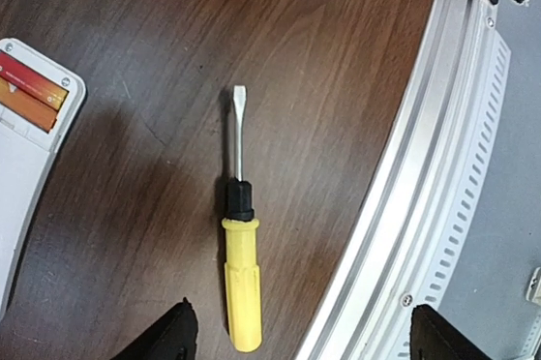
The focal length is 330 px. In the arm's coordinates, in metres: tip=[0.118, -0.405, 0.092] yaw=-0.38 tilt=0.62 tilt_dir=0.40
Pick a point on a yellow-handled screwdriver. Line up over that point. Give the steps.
Yellow-handled screwdriver: at (241, 272)
Going straight down, the gripper lands at: (239, 260)
Gap right in the image ≈ 0.000 m
Gap up in the image ≈ -0.006 m
Image right, in the arm's axes = (cos(yaw), sin(yaw)) = (cos(-0.38), sin(-0.38)) = (0.929, -0.371)
Image up, in the arm's axes = (-sin(yaw), cos(yaw)) = (0.371, 0.929)
Move = gap right × image right + gap up × image up = 0.000 × (0.929, -0.371) + (-0.006) × (0.371, 0.929) = (-0.002, -0.006) m
Target = tip + move = (0.118, -0.405) + (-0.002, -0.006) = (0.116, -0.411) m
Length of the move = √((-0.002)² + (-0.006)²) = 0.006 m
Already lined up (within 0.02 m)? 0.006 < 0.02, so yes
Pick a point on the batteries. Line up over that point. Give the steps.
Batteries: at (25, 89)
Going straight down, the gripper lands at: (239, 260)
Gap right in the image ≈ -0.105 m
Gap up in the image ≈ 0.081 m
Image right, in the arm's axes = (cos(yaw), sin(yaw)) = (cos(-0.38), sin(-0.38)) = (0.929, -0.371)
Image up, in the arm's axes = (-sin(yaw), cos(yaw)) = (0.371, 0.929)
Move = gap right × image right + gap up × image up = -0.105 × (0.929, -0.371) + 0.081 × (0.371, 0.929) = (-0.067, 0.114) m
Target = tip + move = (0.118, -0.405) + (-0.067, 0.114) = (0.051, -0.291) m
Length of the move = √((-0.067)² + 0.114²) = 0.132 m
Already lined up (within 0.02 m)? 0.132 ≥ 0.02, so no
